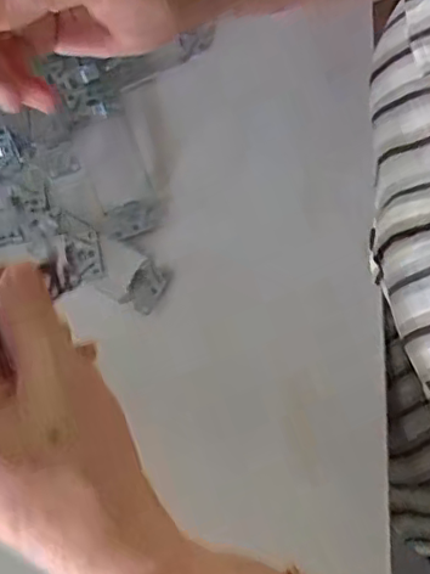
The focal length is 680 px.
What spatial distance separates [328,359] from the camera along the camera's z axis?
442 millimetres

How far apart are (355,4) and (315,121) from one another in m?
0.088

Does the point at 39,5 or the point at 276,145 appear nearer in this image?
the point at 39,5

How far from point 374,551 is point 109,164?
0.289 metres

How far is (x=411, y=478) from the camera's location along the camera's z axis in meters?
0.473

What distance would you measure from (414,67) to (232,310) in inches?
7.65

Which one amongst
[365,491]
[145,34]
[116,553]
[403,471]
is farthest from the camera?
[403,471]

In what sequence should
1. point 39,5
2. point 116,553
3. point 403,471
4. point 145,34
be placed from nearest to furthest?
point 116,553 < point 39,5 < point 145,34 < point 403,471

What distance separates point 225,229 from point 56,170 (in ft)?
0.379

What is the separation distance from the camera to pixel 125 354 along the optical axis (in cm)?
43.7

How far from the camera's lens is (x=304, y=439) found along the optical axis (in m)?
0.440

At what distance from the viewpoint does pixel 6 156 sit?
0.445 metres

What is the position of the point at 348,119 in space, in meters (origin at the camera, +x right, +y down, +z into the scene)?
(0.088, -0.111, 0.441)

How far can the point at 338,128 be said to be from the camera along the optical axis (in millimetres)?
441

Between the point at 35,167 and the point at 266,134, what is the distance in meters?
0.152

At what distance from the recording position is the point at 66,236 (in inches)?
17.66

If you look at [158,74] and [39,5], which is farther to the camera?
[158,74]

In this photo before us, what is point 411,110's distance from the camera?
320 millimetres

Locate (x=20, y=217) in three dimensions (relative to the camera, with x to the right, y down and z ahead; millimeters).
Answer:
(-126, -46, 450)

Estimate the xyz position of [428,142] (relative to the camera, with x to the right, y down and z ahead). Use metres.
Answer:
(0.101, -0.068, 0.316)

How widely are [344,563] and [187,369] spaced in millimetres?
148

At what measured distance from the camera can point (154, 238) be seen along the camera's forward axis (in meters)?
0.447
